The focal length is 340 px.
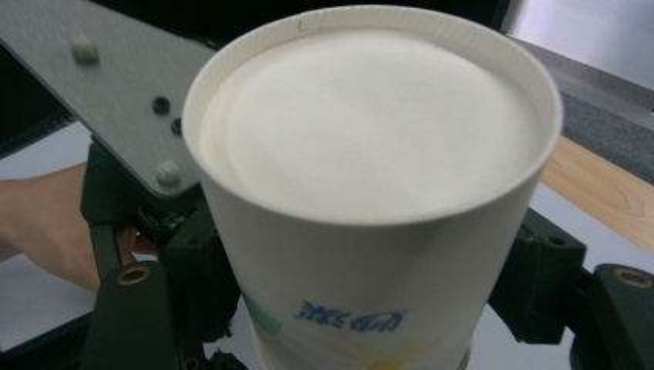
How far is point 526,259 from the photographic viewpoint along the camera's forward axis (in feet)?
0.23

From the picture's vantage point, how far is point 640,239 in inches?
11.56

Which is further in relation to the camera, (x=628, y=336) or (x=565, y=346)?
(x=565, y=346)

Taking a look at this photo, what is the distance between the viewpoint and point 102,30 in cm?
8.6

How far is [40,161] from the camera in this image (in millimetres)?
381

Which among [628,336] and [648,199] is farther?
[648,199]

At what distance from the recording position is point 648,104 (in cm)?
133.6

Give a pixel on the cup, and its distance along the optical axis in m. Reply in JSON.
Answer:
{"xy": [370, 154], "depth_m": 0.052}

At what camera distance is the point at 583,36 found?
1.44 m

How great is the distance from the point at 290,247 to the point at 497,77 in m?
0.05

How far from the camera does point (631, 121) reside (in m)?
1.33

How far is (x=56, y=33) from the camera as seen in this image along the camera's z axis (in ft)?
0.27

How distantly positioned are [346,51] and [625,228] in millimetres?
362

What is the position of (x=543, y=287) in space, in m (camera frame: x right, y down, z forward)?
(0.044, 0.021, 0.068)

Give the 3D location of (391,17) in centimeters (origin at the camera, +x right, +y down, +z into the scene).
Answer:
(1.3, -3.5, 7.0)

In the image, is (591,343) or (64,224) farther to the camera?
(64,224)

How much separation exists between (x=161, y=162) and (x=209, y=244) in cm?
2.9
